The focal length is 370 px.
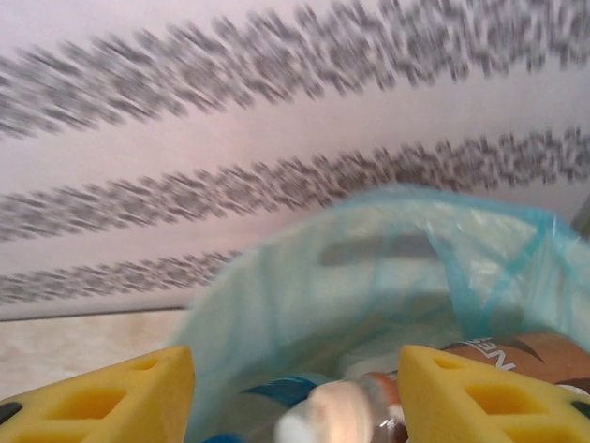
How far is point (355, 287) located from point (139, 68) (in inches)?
9.47

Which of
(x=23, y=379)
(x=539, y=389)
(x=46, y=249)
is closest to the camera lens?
(x=539, y=389)

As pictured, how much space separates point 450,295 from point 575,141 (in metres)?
0.227

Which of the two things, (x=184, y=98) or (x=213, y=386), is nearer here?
(x=213, y=386)

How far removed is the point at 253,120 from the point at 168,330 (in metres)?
0.344

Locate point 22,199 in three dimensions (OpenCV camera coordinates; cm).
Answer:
(-29.3, -2.3, 39.1)

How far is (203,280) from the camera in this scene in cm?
51.4

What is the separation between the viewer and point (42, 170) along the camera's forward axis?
36.3cm

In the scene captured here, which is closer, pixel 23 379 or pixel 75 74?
pixel 75 74

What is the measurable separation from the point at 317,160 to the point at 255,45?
124 mm

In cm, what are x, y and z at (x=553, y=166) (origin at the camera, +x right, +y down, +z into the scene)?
(26.5, -5.7, 37.6)

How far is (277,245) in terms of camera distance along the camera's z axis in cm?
22.4

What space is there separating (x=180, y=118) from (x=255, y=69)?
0.082 metres

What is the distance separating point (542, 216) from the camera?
0.654ft

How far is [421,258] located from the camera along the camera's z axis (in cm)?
25.3

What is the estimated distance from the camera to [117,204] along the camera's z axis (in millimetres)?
402

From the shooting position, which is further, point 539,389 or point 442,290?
point 442,290

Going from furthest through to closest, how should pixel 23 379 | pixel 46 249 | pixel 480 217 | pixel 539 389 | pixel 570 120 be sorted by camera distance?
pixel 23 379, pixel 46 249, pixel 570 120, pixel 480 217, pixel 539 389

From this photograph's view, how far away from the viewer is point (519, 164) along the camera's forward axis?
1.226 feet

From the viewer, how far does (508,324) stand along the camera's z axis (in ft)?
0.786

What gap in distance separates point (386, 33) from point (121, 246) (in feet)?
1.240

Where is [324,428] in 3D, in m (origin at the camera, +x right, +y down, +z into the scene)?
(0.014, 0.096, 0.170)

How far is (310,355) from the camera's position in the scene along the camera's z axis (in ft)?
1.021
